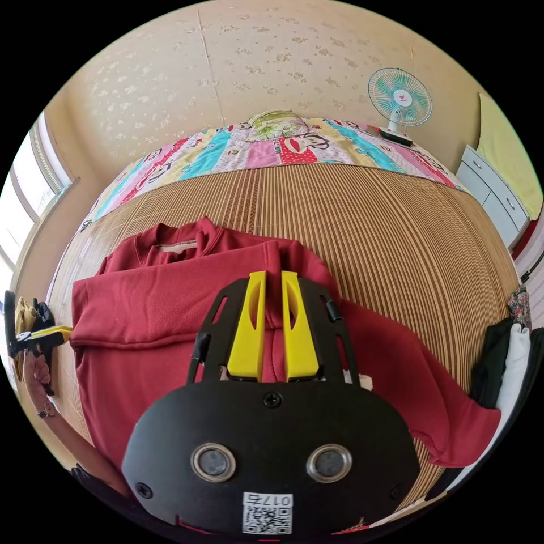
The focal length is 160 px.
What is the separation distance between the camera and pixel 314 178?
0.362 metres

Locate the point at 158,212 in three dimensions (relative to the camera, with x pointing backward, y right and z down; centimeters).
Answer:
(-36.2, -32.5, -18.6)

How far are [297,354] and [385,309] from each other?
0.653ft

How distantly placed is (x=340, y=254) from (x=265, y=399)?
0.799ft

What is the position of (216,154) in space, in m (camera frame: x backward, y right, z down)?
(-0.541, -0.241, -0.526)

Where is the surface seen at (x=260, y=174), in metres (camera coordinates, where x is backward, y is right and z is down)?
(-0.395, -0.034, -0.291)

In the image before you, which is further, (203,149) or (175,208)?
(203,149)

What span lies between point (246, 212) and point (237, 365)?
1.023 ft

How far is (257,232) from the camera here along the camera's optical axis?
28.7 cm

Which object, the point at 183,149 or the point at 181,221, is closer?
the point at 181,221

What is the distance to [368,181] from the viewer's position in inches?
13.63

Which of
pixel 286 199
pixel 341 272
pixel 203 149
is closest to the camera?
pixel 341 272

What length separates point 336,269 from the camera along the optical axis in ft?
0.768

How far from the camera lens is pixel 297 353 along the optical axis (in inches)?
2.60

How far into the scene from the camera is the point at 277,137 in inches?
22.73

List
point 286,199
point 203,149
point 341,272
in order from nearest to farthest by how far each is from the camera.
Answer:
1. point 341,272
2. point 286,199
3. point 203,149

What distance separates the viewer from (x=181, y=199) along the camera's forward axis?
0.376m

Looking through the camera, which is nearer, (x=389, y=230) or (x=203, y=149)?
(x=389, y=230)

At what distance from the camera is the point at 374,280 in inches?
8.60

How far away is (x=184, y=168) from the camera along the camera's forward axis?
49.8 centimetres

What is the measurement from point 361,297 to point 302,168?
39.0 cm

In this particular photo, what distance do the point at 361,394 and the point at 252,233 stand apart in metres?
0.282

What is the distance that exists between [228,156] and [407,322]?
0.750m
